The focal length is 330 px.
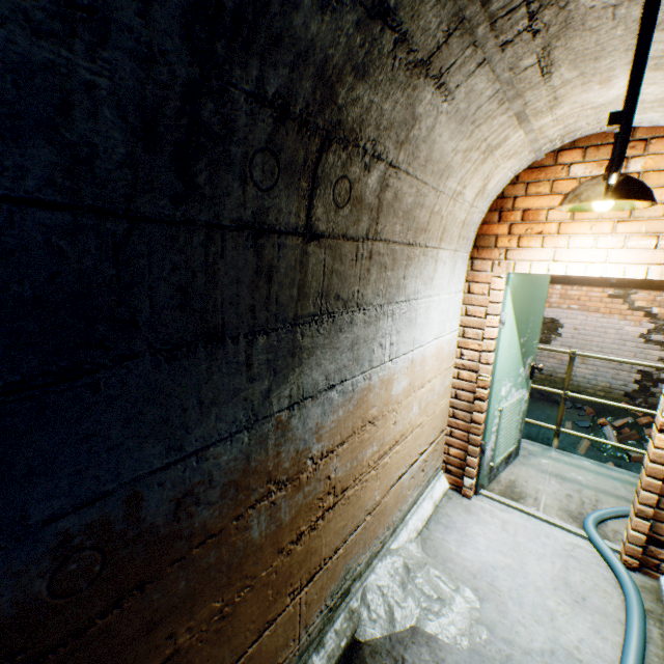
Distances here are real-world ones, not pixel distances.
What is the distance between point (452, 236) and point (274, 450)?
1921 millimetres

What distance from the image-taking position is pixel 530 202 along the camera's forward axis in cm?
252

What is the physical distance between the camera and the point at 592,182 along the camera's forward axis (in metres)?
1.93

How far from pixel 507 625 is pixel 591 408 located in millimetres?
5767

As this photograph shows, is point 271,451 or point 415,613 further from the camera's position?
point 415,613

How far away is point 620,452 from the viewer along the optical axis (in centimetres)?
542

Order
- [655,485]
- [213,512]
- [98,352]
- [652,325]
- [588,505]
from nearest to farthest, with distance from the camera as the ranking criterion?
[98,352] < [213,512] < [655,485] < [588,505] < [652,325]

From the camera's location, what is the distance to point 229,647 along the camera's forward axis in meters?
1.26

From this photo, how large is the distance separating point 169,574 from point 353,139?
5.05ft

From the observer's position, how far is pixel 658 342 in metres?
5.68

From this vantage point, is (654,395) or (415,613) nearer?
(415,613)

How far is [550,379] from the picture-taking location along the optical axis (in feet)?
22.2

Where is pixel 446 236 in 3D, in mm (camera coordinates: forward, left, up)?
(2283, -788, 660)

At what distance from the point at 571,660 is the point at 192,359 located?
2.68 meters

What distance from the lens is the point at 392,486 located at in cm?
233

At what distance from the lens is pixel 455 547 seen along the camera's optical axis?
2609mm

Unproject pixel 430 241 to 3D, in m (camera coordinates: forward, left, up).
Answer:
(2.09, -0.62, 0.57)

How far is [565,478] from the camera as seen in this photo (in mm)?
3512

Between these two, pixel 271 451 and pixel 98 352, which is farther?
pixel 271 451

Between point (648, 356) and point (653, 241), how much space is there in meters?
5.13

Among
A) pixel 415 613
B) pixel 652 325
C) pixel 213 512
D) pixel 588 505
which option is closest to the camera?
pixel 213 512

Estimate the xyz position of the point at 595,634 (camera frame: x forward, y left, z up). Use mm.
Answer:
(2027, -1606, -1847)

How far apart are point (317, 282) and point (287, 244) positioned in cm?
23
